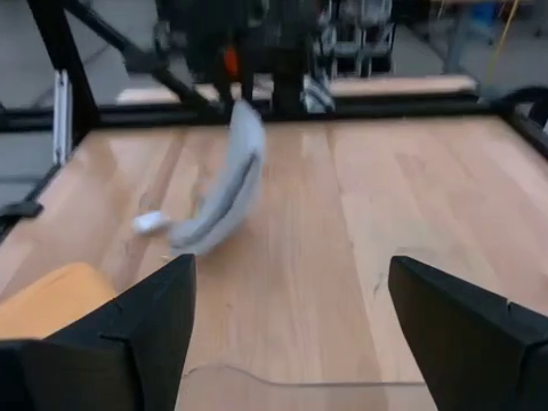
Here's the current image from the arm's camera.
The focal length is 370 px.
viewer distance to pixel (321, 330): 0.332 m
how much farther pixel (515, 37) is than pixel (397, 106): 3.037 m
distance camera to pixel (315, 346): 0.319 m
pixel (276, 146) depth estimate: 0.593 m
